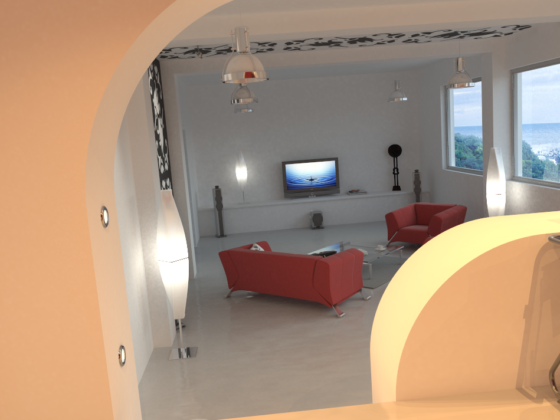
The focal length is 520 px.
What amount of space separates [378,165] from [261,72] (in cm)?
929

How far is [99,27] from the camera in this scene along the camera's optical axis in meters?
2.13

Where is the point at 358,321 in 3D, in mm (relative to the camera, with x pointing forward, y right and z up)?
(6191, 928, -1322)

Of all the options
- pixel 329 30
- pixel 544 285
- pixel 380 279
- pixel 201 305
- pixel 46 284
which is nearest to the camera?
pixel 46 284

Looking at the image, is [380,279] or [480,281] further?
[380,279]

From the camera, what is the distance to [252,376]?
501cm

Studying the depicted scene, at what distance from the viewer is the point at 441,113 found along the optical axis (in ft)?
37.2

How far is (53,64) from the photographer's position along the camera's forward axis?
214 centimetres

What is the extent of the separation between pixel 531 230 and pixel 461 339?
617 millimetres

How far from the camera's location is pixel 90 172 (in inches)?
89.9

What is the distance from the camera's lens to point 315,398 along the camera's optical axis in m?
4.50

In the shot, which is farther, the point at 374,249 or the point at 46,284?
the point at 374,249

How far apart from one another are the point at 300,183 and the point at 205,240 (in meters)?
2.68

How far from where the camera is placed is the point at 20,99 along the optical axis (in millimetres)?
2146

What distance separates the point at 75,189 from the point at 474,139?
30.3ft

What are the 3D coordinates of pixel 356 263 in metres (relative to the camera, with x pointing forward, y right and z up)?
(6.83, 1.00, -0.70)

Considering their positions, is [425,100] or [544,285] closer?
[544,285]

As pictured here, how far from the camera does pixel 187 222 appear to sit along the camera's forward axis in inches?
334

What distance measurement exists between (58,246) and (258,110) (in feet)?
34.8

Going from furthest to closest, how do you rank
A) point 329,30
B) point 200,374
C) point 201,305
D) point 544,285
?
1. point 201,305
2. point 329,30
3. point 200,374
4. point 544,285

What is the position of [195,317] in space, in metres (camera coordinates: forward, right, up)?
(6.75, -1.09, -1.39)

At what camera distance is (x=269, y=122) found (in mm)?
12605

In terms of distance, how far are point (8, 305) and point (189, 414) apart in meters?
2.53
